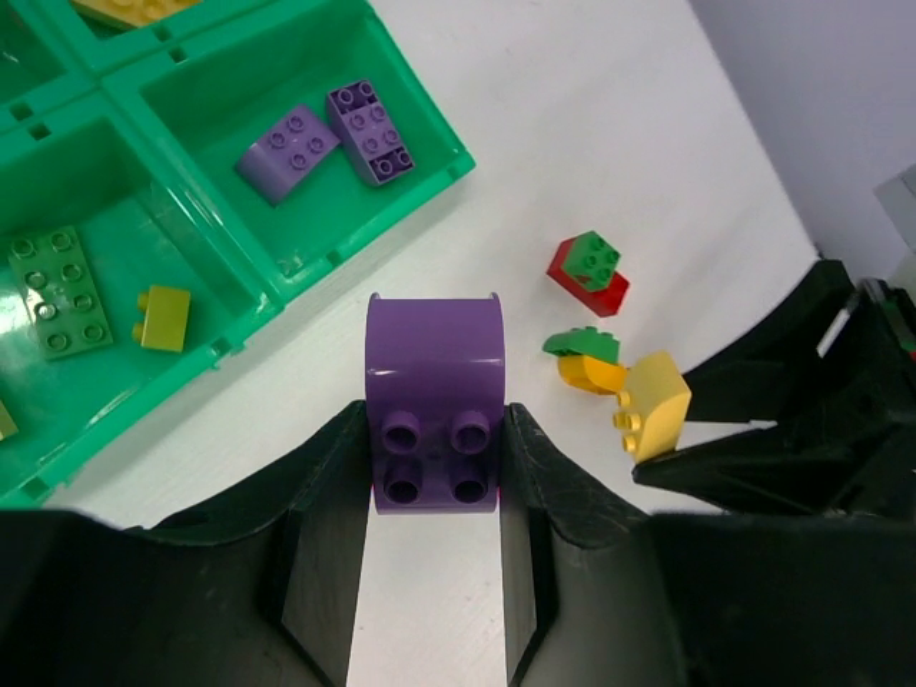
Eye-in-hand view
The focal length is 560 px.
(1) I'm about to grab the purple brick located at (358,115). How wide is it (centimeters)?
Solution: 3.4 cm
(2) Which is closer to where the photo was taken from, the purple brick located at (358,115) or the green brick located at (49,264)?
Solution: the green brick
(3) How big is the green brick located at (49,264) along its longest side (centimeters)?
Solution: 6.1 cm
